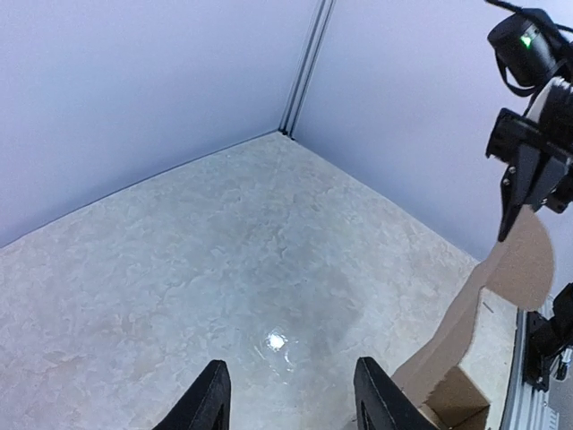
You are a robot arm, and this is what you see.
the point at (274, 370) z-depth	33.6 cm.
the point at (309, 363)-to-point at (292, 111) depth gap	45.5 cm.
the point at (148, 314) depth from viewpoint	34.2 cm.
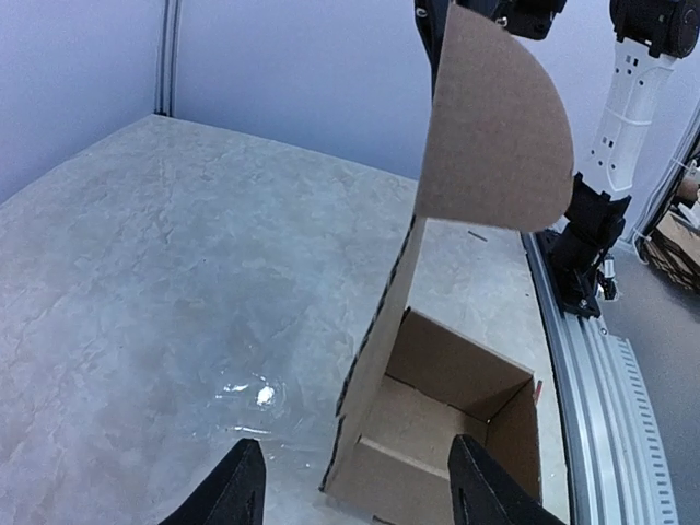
the point at (652, 168) z-depth	57.5 cm.
the point at (504, 392)-to-point at (555, 284) depth gap	21.7 cm.
the point at (67, 55) depth from viewpoint	39.9 cm.
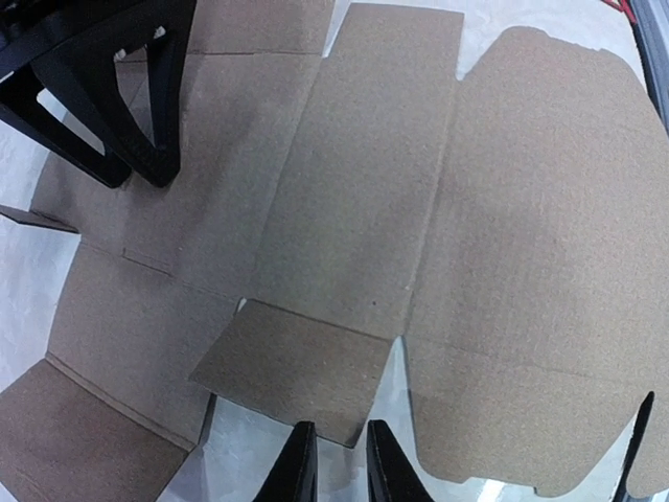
the point at (269, 430) z-depth	12.4 cm.
the point at (281, 270)-to-point at (56, 253) depth gap	2.7 cm.
the point at (490, 174) depth from viewpoint	12.6 cm.
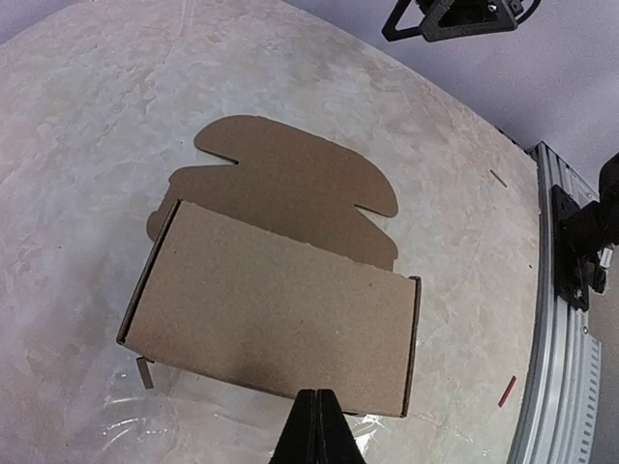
the point at (338, 302) z-depth	12.9 cm.
the point at (189, 441)-to-point at (185, 117) depth gap	11.2 cm.
the point at (119, 66) depth from viewpoint	28.8 cm.
